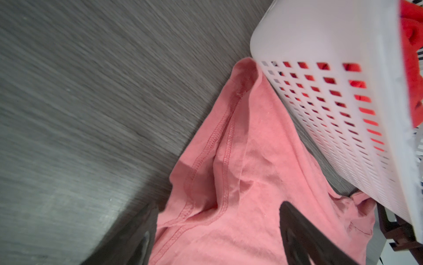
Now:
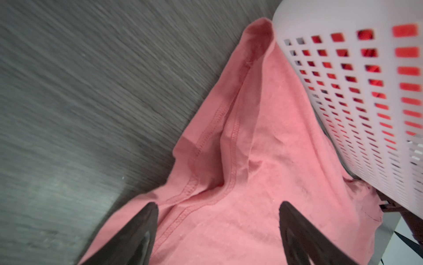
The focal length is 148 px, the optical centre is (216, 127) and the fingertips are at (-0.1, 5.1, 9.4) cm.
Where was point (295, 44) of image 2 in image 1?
[270, 66]
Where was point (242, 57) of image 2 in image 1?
[232, 89]
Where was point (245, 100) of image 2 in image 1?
[236, 126]
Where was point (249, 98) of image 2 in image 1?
[240, 125]
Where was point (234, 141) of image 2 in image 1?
[226, 165]
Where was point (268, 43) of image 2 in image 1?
[256, 76]
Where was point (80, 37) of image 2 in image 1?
[64, 74]
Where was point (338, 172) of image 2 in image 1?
[324, 191]
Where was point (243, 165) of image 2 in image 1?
[234, 187]
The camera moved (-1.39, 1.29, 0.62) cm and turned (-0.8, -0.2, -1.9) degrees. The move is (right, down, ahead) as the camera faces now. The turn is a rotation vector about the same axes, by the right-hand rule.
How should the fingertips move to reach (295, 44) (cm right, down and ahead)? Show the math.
Match in image 1: (270, 66)
Lens distortion: small
Without the rotation = (270, 66) rotated by (0.8, 0.2, 1.9) degrees = (273, 65)
Parallax in x = 273 - 295 = -22 px
Pixels from centre = 273 - 216 = 57 px
Depth = (focal length * move right - pixels from centre * move ahead) / parallax = (148 * (-1.39) - 57 * 0.62) / (-22) = (-205.72 - 35.34) / (-22) = -241.06 / (-22) = 11.0 cm
Right of the camera ≈ 5.9 cm
Down from the camera ≈ -5.7 cm
Offset = (right, down, depth) - fingertips = (5.9, -5.7, 11.0) - (-0.1, 5.1, 9.4) = (6.0, -10.8, 1.6) cm
Between the fingers? no
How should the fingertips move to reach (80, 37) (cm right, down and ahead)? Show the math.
Match in image 1: (64, 74)
Lens distortion: small
Without the rotation = (64, 74) rotated by (0.8, 0.2, 1.9) degrees = (66, 67)
Parallax in y = 67 - 37 = 30 px
Pixels from centre = 67 - 127 = -60 px
Depth = (focal length * move down - pixels from centre * move ahead) / parallax = (148 * 1.29 - (-60) * 0.62) / 30 = (190.92 - (-37.2)) / 30 = 228.12 / 30 = 7.6 cm
Right of the camera ≈ -7.0 cm
Down from the camera ≈ -4.3 cm
Offset = (right, down, depth) - fingertips = (-7.0, -4.3, 7.6) - (-0.1, 5.1, 9.4) = (-6.9, -9.4, -1.8) cm
Between the fingers? no
